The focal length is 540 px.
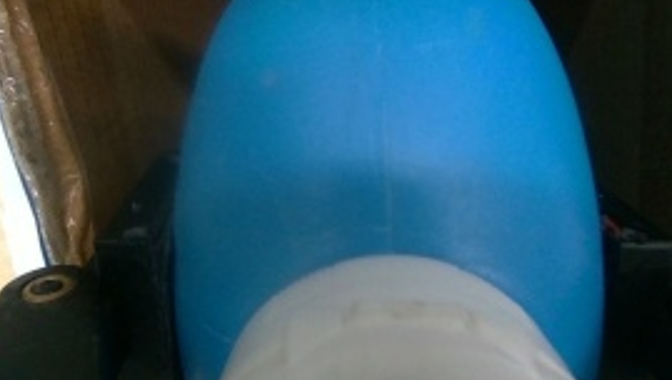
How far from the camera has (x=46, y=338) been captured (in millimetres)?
59

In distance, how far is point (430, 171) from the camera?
0.224 ft

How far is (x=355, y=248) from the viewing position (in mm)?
68

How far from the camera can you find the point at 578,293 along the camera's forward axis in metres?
0.074

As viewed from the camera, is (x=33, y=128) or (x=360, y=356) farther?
(x=33, y=128)

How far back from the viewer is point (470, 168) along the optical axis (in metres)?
0.070

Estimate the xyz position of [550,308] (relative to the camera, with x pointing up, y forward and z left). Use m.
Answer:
(-0.015, 0.072, -0.027)

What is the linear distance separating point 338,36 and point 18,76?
2.01 inches

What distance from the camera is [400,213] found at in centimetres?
6.8

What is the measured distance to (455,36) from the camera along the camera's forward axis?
0.072 metres

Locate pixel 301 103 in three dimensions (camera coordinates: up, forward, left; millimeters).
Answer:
(11, 70, 5)

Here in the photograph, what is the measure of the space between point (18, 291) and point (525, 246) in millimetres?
64

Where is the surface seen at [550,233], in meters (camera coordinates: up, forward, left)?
(-0.006, 0.073, -0.028)

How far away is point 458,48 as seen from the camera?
7.2 cm

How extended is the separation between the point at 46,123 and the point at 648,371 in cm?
9.9

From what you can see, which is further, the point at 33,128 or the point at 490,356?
the point at 33,128

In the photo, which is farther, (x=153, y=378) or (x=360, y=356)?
(x=153, y=378)

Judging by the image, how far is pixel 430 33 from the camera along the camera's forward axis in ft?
0.234

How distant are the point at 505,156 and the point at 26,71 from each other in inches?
2.87

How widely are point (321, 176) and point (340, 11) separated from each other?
0.023 m

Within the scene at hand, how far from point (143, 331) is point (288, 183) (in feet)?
0.096
